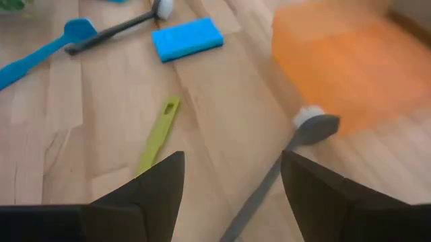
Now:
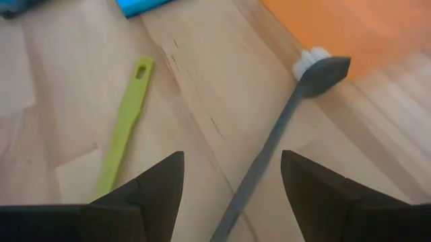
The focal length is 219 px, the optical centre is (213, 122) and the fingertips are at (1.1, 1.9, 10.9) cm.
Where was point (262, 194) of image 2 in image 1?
[257, 222]
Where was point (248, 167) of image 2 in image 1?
[247, 197]
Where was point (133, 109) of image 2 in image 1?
[159, 138]
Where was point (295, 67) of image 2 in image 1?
[295, 119]
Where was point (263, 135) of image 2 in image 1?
[263, 173]
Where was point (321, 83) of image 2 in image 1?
[315, 135]
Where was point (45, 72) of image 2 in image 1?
[93, 100]
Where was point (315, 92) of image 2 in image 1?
[310, 141]
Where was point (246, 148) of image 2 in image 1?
[247, 181]
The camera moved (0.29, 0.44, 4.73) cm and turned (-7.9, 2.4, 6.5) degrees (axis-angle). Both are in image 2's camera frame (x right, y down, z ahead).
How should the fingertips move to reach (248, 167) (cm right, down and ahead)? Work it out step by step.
In image 1: (247, 197)
Lens distortion: small
Without the rotation = (247, 197) rotated by (7.9, -2.4, -6.5) degrees = (243, 161)
Disparity in y = 161 - 167 = -6 px, too small to triangulate
Estimated depth ~ 19.0 cm
Right of the camera = (x - centre x) * depth / focal length = (248 - 213) * 19.0 / 219 = 3.0 cm
Down from the camera = (y - centre y) * depth / focal length = (167 - 122) * 19.0 / 219 = 3.9 cm
Offset = (right, down, depth) - fingertips = (3.0, 3.9, 19.0) - (1.1, 1.9, 10.9) = (1.9, 2.0, 8.1) cm
Would closing now pinch that exact spot? no
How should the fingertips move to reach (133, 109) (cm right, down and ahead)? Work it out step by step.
In image 1: (159, 138)
Lens distortion: small
Without the rotation = (159, 138) rotated by (7.9, -2.4, -6.5) degrees = (150, 114)
Disparity in x = 150 - 133 = 17 px
Pixels from centre = 150 - 213 = -63 px
Depth = (focal length * move right - pixels from centre * move ahead) / disparity = (219 * 0.29 - (-63) * 4.73) / 17 = (63.51 - (-297.99)) / 17 = 361.5 / 17 = 21.3 cm
Right of the camera = (x - centre x) * depth / focal length = (133 - 213) * 21.3 / 219 = -7.8 cm
Down from the camera = (y - centre y) * depth / focal length = (109 - 122) * 21.3 / 219 = -1.3 cm
Offset = (right, down, depth) - fingertips = (-7.8, -1.3, 21.3) - (1.1, 1.9, 10.9) = (-8.9, -3.2, 10.4) cm
Would closing now pinch that exact spot? no
